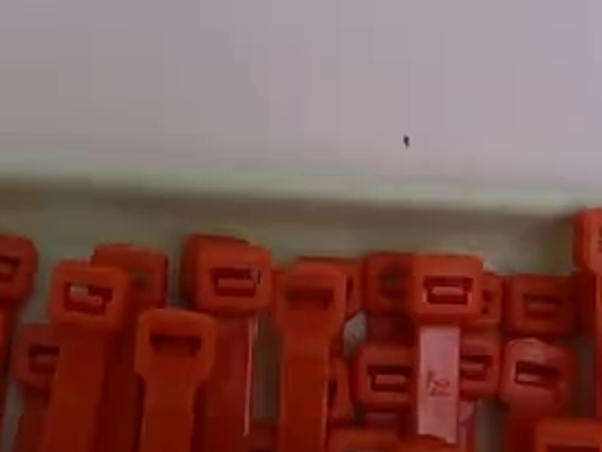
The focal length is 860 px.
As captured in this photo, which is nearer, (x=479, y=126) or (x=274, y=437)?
(x=274, y=437)

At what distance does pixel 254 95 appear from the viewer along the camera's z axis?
127 mm

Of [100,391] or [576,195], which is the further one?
[576,195]

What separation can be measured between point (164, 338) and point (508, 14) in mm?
75

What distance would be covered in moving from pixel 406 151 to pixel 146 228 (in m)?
0.04

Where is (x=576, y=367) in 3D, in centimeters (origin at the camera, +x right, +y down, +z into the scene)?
(3.6, 1.8, 11.4)

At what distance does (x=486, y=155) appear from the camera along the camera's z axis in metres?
0.13

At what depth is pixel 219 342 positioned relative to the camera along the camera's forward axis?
0.10 m

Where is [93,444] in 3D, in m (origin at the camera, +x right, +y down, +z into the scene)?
(-0.025, 0.026, 0.101)

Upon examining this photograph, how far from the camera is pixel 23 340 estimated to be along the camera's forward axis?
0.347ft

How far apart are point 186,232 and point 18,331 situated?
25 millimetres

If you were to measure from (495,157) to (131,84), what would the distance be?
2.16 inches

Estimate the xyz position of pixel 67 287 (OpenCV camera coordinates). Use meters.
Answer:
(-0.028, 0.007, 0.103)

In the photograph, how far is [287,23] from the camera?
0.13 m

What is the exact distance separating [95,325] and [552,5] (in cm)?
8.7

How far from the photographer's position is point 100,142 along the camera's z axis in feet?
0.40

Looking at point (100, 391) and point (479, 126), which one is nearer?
point (100, 391)

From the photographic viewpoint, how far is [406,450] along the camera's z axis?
0.10 metres

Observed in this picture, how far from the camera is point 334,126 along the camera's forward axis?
0.13 meters

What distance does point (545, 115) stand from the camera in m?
0.13

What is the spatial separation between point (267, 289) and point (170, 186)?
0.062 ft
